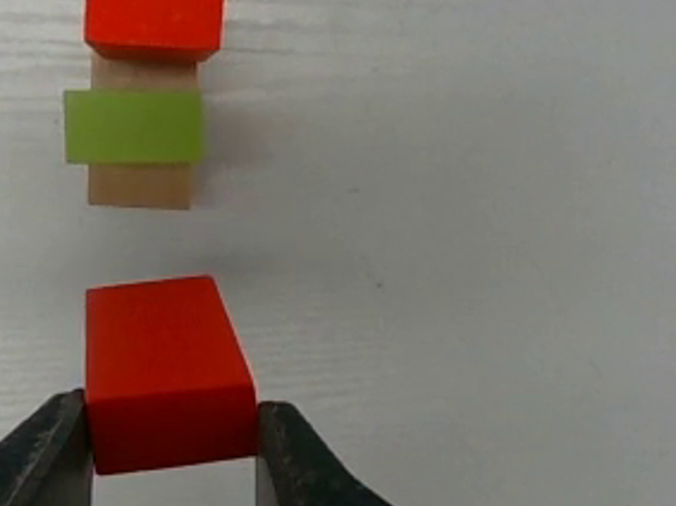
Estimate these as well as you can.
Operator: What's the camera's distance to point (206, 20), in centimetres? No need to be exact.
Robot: About 17 cm.
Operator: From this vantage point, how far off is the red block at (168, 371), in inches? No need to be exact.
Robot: Around 5 in.
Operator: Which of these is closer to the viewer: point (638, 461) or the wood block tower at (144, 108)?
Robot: It looks like the wood block tower at (144, 108) is nearer.
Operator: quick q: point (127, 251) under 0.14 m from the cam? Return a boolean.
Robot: false
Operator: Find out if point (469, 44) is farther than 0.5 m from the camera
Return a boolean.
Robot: false
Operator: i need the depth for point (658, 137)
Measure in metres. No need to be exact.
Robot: 0.26 m or so.
